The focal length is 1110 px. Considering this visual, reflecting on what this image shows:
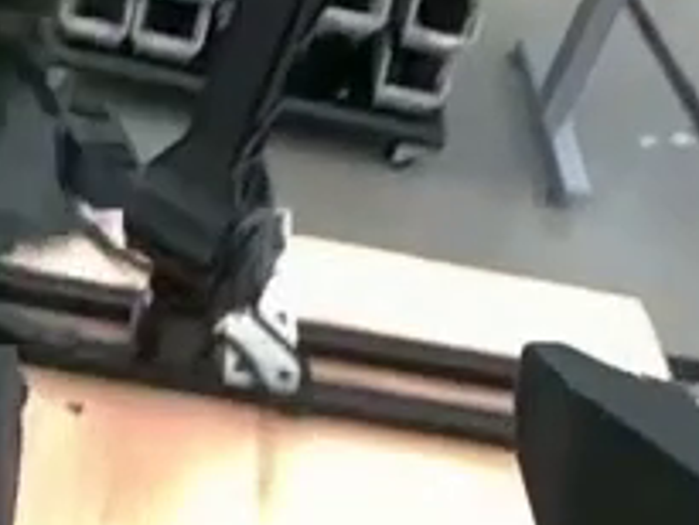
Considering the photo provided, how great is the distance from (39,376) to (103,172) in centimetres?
36.5

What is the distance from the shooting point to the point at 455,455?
2.573ft

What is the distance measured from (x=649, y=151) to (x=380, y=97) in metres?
0.920

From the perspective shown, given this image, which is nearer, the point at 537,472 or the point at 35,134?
the point at 537,472

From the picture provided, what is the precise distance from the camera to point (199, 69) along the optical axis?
251.2 centimetres

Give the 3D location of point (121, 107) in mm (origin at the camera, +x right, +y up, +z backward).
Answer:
(-535, 360, -2490)

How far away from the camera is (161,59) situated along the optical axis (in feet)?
8.150

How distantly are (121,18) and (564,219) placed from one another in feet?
3.870

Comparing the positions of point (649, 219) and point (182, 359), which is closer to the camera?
point (182, 359)

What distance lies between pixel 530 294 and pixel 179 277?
13.88 inches

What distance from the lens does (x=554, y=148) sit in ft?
9.698

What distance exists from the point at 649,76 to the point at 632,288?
3.625 ft

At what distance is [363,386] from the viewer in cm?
78.4

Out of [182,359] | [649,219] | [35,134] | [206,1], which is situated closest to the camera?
[35,134]

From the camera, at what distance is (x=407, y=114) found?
2701mm

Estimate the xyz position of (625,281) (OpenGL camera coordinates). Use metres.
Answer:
(0.616, -0.039, -2.684)

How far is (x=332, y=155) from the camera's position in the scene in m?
2.718

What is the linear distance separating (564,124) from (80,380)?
2449mm

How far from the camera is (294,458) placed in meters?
0.735

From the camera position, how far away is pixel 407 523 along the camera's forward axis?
2.378 ft

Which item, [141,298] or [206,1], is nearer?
[141,298]

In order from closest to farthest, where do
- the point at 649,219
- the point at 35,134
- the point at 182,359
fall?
the point at 35,134 → the point at 182,359 → the point at 649,219

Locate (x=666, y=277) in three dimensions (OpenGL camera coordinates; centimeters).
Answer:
(72.3, -3.1, -274.9)
